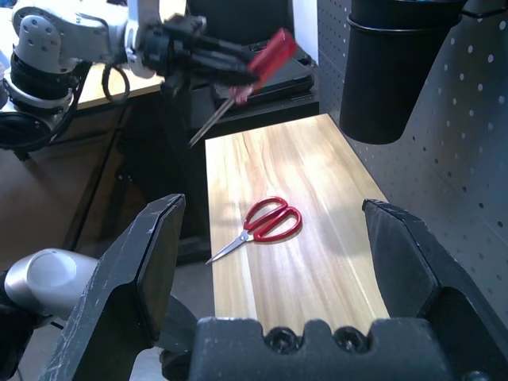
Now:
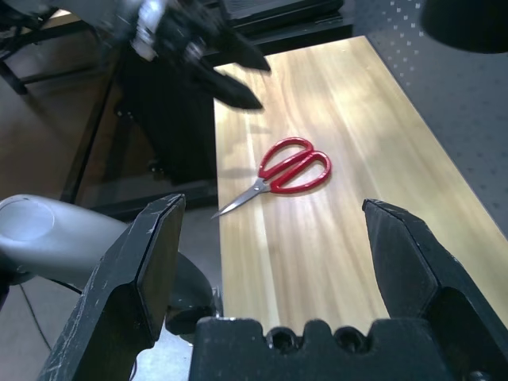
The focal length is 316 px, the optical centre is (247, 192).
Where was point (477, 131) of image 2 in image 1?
[406, 189]
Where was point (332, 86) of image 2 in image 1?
[302, 154]
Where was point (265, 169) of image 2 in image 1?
[249, 222]
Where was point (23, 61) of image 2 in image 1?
hidden
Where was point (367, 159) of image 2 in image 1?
[330, 212]
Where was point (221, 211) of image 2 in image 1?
[213, 258]
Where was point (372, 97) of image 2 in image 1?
[334, 162]
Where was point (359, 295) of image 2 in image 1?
[324, 319]
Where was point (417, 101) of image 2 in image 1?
[368, 166]
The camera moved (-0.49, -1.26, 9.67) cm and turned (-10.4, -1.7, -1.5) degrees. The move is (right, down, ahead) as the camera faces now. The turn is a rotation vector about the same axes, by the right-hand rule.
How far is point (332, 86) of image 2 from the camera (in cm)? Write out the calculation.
In image 1: (302, 154)
Lens distortion: small
Without the rotation = (302, 154) rotated by (10.4, 1.7, 1.5) degrees = (316, 95)
Disparity in x = 316 - 332 = -16 px
Pixels from centre = 316 - 247 = 69 px
Depth = (focal length * move right - pixels from centre * move ahead) / disparity = (316 * (-0.49) - 69 * 9.67) / (-16) = (-154.84 - 667.23) / (-16) = -822.07 / (-16) = 51.4 cm
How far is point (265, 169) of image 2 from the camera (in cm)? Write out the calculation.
In image 1: (249, 222)
Lens distortion: small
Without the rotation = (249, 222) rotated by (10.4, 1.7, 1.5) degrees = (258, 165)
Disparity in x = 258 - 265 = -7 px, too small to triangulate
Estimated depth ≈ 41.8 cm
